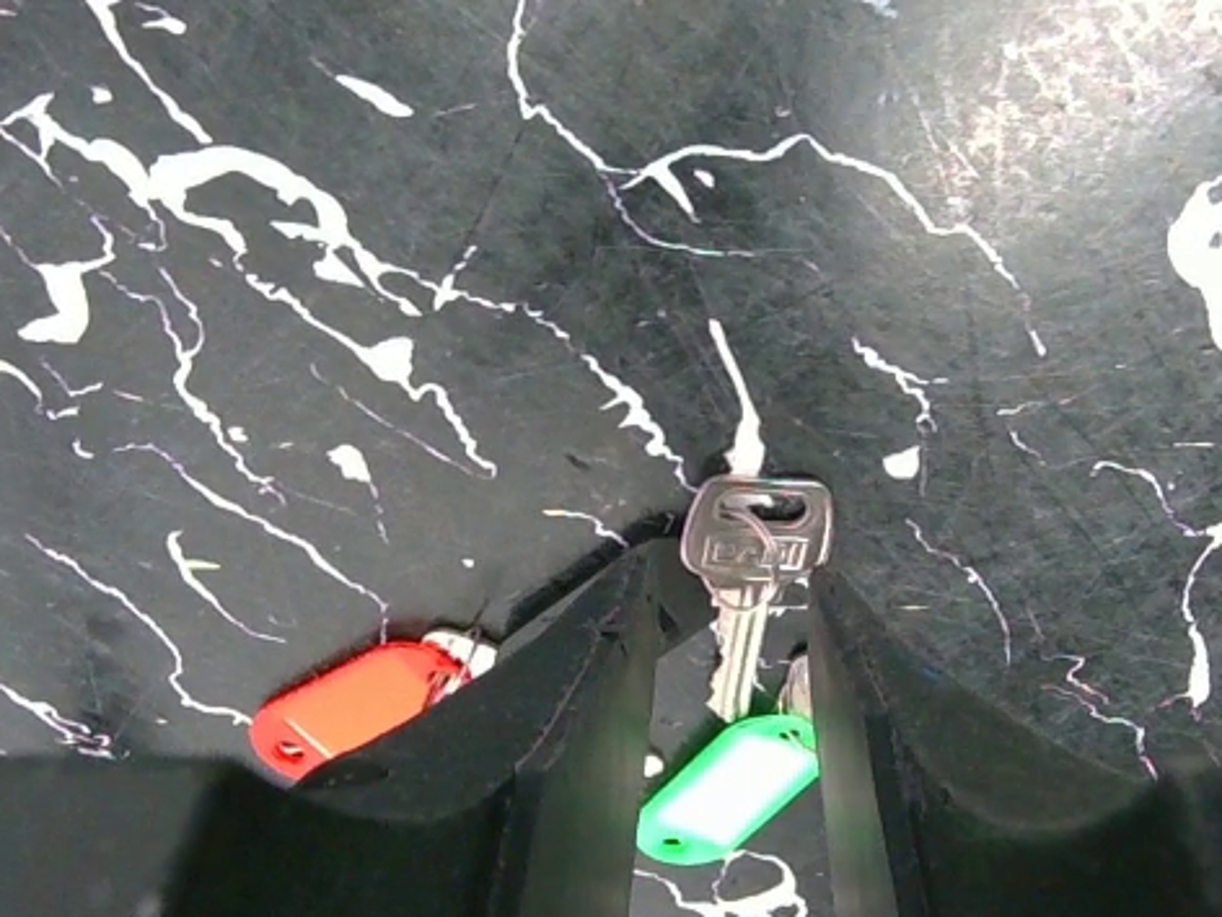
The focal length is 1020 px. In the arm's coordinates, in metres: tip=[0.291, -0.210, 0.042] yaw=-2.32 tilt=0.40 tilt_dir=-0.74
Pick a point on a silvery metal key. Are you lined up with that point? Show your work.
Silvery metal key: at (757, 532)
Where the gripper would land: (731, 525)
Gap right in the image: about 0.004 m
Gap up in the image: about -0.002 m
Image right, in the arm's axes = (cos(yaw), sin(yaw)) = (cos(-2.32), sin(-2.32)) = (-0.681, -0.732)
Image up, in the arm's axes = (-sin(yaw), cos(yaw)) = (0.732, -0.681)
Move = gap right * image right + gap up * image up = 0.004 * (-0.681, -0.732) + (-0.002) * (0.732, -0.681) = (-0.004, -0.002) m
Goal = tip + move = (0.291, -0.210) + (-0.004, -0.002) = (0.287, -0.212) m
Length of the move = sqrt((-0.004)^2 + (-0.002)^2) = 0.004 m
Lined up (within 0.02 m)? 0.004 < 0.02, so yes
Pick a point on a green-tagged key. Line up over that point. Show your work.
Green-tagged key: at (757, 765)
Where the gripper would land: (731, 525)
Gap right in the image: about 0.004 m
Gap up in the image: about -0.056 m
Image right, in the arm's axes = (cos(yaw), sin(yaw)) = (cos(-2.32), sin(-2.32)) = (-0.681, -0.732)
Image up, in the arm's axes = (-sin(yaw), cos(yaw)) = (0.732, -0.681)
Move = gap right * image right + gap up * image up = 0.004 * (-0.681, -0.732) + (-0.056) * (0.732, -0.681) = (-0.044, 0.035) m
Goal = tip + move = (0.291, -0.210) + (-0.044, 0.035) = (0.247, -0.175) m
Length of the move = sqrt((-0.044)^2 + 0.035^2) = 0.056 m
Lined up to begin with (within 0.02 m)? 0.056 >= 0.02, so no
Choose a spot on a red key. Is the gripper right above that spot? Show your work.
Red key: at (384, 687)
Where the gripper would land: (731, 525)
Gap right in the image: about -0.064 m
Gap up in the image: about -0.037 m
Image right, in the arm's axes = (cos(yaw), sin(yaw)) = (cos(-2.32), sin(-2.32)) = (-0.681, -0.732)
Image up, in the arm's axes = (-sin(yaw), cos(yaw)) = (0.732, -0.681)
Move = gap right * image right + gap up * image up = -0.064 * (-0.681, -0.732) + (-0.037) * (0.732, -0.681) = (0.017, 0.072) m
Goal = tip + move = (0.291, -0.210) + (0.017, 0.072) = (0.308, -0.138) m
Length of the move = sqrt(0.017^2 + 0.072^2) = 0.074 m
Lined up (within 0.02 m)? 0.074 >= 0.02, so no
